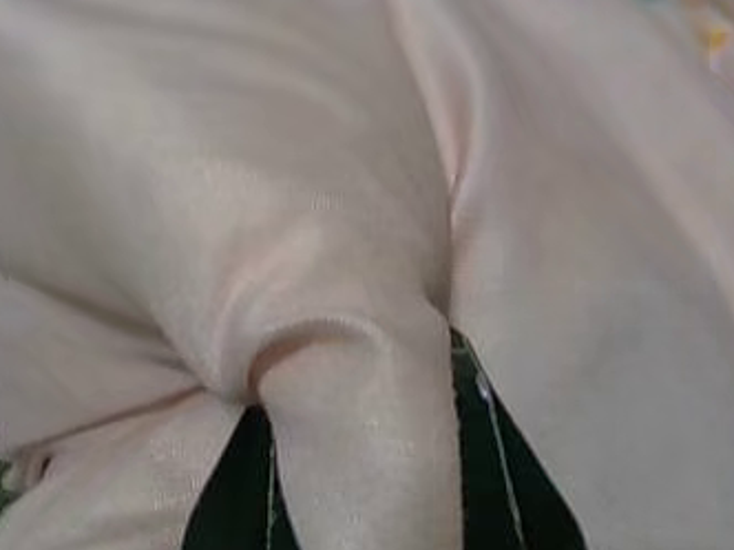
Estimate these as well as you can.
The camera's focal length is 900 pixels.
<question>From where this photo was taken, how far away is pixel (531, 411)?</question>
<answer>Approximately 11.1 cm.</answer>
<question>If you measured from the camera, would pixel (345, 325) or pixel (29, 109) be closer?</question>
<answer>Pixel (345, 325).</answer>
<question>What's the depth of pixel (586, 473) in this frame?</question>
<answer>Approximately 11.1 cm.</answer>
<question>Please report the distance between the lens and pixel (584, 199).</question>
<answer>Approximately 14.2 cm.</answer>
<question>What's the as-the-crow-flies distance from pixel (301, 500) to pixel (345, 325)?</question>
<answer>Approximately 1.5 cm.</answer>
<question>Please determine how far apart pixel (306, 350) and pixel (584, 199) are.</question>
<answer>Approximately 7.7 cm.</answer>
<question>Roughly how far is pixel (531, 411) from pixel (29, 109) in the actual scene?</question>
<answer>Approximately 7.4 cm.</answer>
